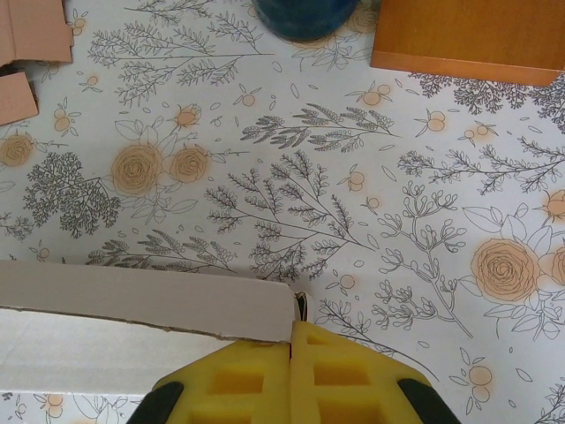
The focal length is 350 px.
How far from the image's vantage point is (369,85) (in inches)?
9.77

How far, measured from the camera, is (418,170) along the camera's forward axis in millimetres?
232

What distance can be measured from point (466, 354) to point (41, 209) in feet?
1.03

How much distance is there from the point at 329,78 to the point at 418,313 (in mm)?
173

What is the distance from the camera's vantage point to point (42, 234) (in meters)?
0.26

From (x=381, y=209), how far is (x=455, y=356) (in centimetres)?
10.0

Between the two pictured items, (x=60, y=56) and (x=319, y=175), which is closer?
(x=319, y=175)

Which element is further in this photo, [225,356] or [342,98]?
[342,98]

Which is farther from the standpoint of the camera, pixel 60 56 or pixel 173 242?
pixel 60 56

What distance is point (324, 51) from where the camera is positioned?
25.8cm

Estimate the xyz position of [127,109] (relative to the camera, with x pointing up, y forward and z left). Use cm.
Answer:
(8.0, 26.8, 12.3)

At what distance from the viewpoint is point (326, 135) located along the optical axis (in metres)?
0.24

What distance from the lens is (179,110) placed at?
26.2cm

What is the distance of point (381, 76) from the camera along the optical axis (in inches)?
9.77

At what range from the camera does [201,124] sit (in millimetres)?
258

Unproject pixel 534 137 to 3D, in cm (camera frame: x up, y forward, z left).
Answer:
(4.9, 22.7, -16.6)

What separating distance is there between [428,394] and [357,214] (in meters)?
0.18
